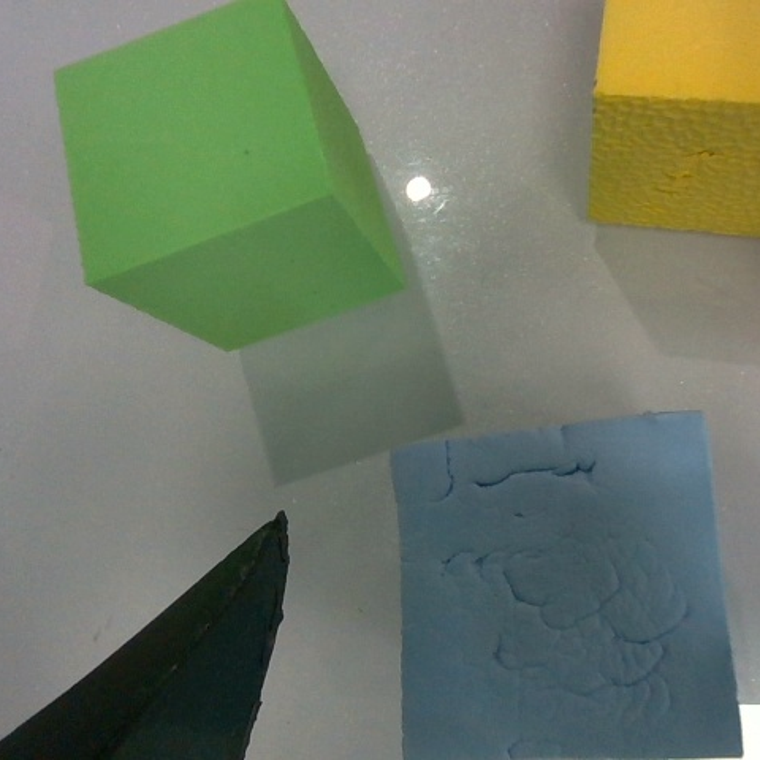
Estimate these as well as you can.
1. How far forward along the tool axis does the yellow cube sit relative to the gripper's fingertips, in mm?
71
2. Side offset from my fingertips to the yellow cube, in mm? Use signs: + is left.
-50
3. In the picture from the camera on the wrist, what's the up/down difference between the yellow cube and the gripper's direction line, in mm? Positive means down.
-54
